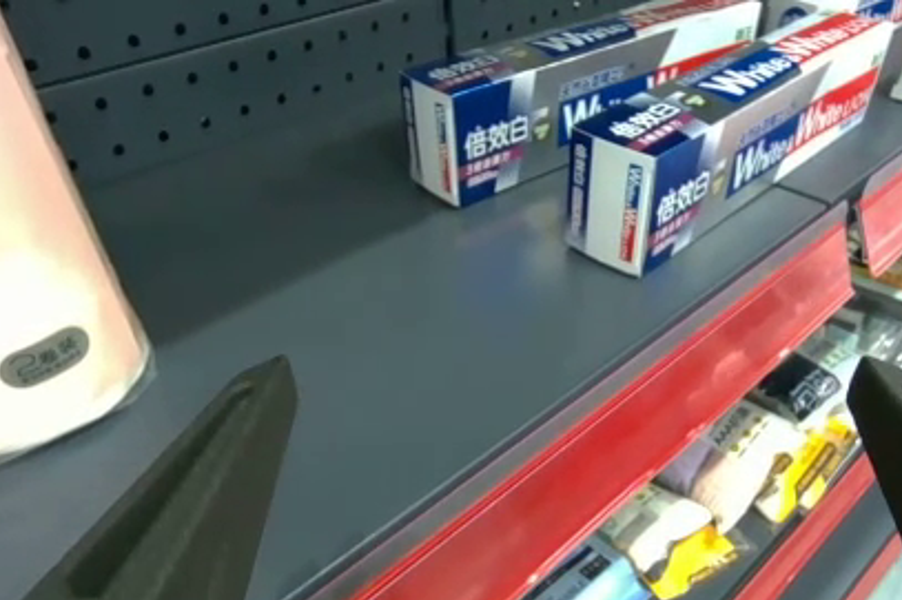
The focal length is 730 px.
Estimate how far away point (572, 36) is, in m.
0.38
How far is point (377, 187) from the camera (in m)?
0.39
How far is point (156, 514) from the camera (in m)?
0.09
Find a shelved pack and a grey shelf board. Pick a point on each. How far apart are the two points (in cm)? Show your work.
Shelved pack: pixel (683, 153), depth ~ 28.9 cm
Grey shelf board: pixel (446, 324), depth ~ 29.8 cm
Offset in the image plane ~ 11.6 cm
Depth offset = 29.8 - 28.9 = 0.9 cm
Total distance = sqrt(offset in the image plane**2 + depth offset**2) = sqrt(11.6**2 + 0.9**2) = 11.6 cm
